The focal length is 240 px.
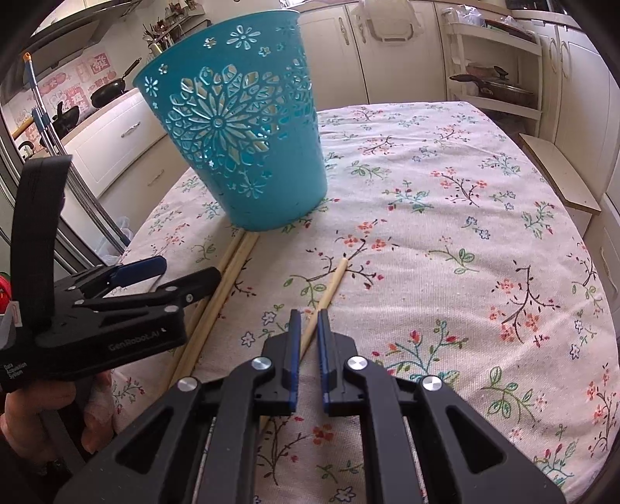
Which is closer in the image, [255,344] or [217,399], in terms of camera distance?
[217,399]

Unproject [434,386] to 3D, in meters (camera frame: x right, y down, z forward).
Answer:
(0.041, 0.042, 0.063)

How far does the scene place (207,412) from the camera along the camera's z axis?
6.3cm

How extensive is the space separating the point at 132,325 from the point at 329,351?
0.087 meters

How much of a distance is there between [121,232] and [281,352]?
717mm

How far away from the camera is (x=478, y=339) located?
9.4 cm

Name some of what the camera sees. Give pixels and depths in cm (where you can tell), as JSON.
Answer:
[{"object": "single chopstick", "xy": [329, 291], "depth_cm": 14.1}, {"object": "table", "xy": [465, 232], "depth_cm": 13.9}, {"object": "lidded pot", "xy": [500, 89]}]

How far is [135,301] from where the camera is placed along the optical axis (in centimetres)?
9.9

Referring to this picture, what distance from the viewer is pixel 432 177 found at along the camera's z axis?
0.183m

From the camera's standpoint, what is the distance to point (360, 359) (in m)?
0.081

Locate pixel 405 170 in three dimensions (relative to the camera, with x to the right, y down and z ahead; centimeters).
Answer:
(8.9, -8.2, 19.8)

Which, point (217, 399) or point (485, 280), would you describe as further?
point (485, 280)

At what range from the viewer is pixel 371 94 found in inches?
33.86

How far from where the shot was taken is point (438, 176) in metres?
0.183

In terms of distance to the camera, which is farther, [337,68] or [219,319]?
[337,68]

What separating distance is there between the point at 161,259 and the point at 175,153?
1.365 m

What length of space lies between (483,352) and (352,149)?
0.234m

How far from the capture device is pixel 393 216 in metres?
0.167
